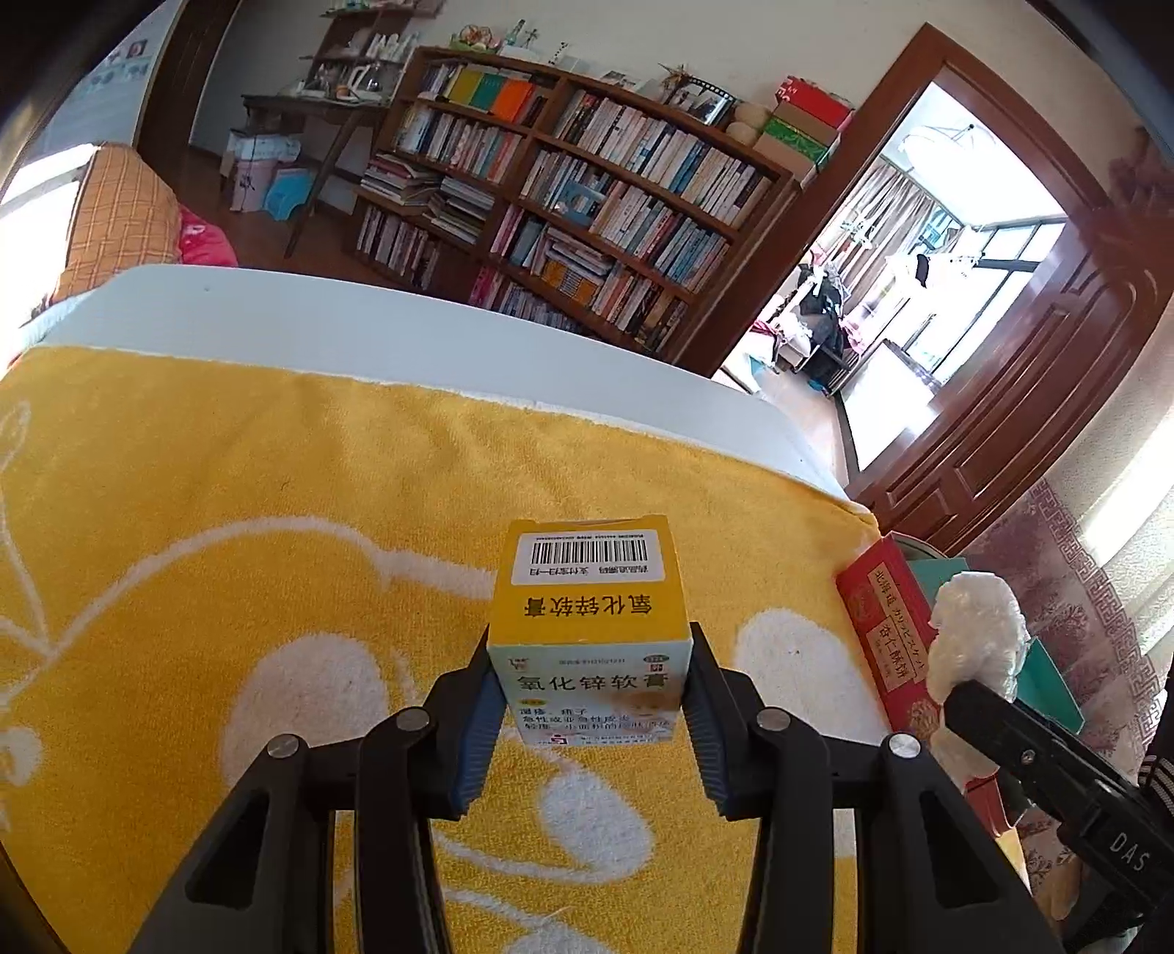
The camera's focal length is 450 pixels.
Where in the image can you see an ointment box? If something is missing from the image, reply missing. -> (591, 632)
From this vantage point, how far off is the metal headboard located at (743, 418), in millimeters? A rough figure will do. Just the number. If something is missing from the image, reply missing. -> missing
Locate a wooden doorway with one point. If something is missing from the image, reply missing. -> (946, 272)
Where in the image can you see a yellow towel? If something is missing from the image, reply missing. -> (256, 514)
